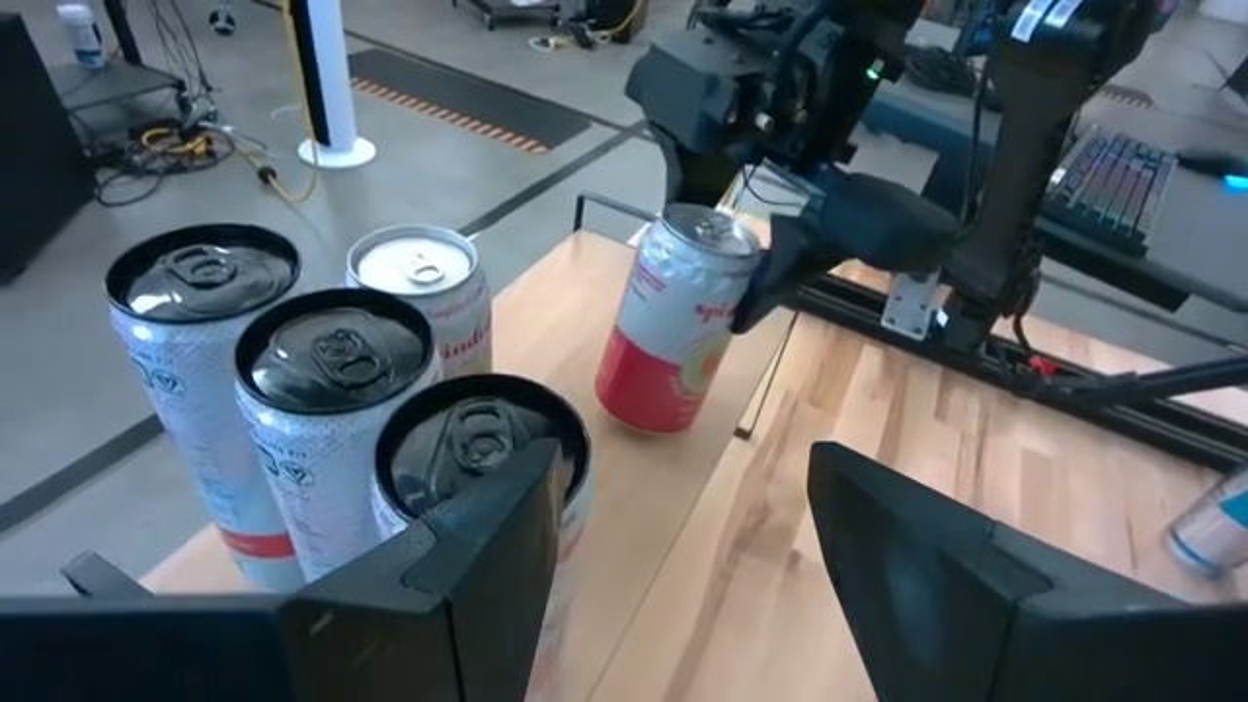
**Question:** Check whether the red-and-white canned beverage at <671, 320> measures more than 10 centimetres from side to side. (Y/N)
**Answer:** N

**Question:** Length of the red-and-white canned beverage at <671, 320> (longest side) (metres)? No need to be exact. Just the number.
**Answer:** 0.13

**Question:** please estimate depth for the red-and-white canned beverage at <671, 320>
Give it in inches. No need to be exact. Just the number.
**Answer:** 13

